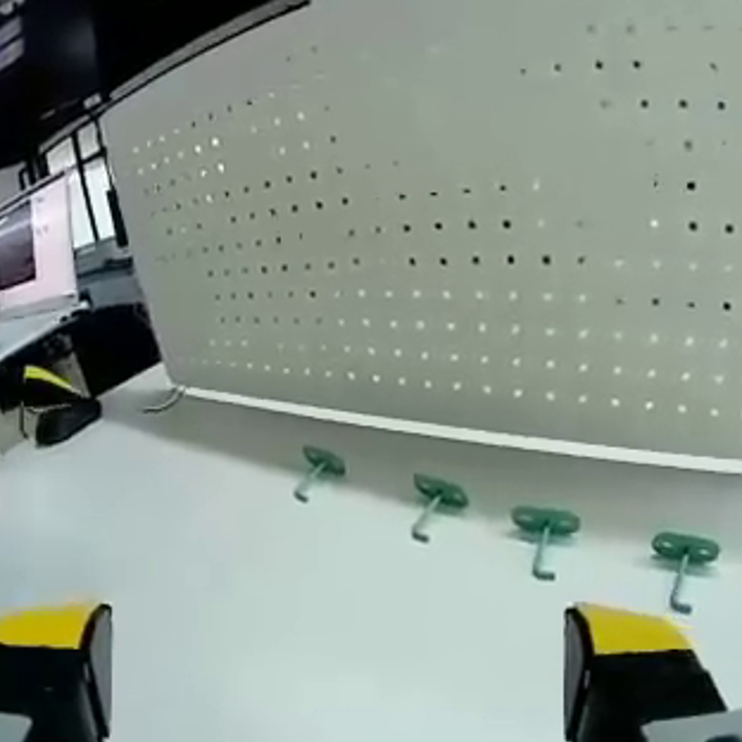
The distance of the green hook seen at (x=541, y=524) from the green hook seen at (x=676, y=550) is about four inches.
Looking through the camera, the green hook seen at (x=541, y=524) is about eleven inches away.
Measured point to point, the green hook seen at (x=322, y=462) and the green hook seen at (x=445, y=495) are five inches apart.
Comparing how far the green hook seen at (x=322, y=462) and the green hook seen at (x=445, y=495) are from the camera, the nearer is the green hook seen at (x=445, y=495).
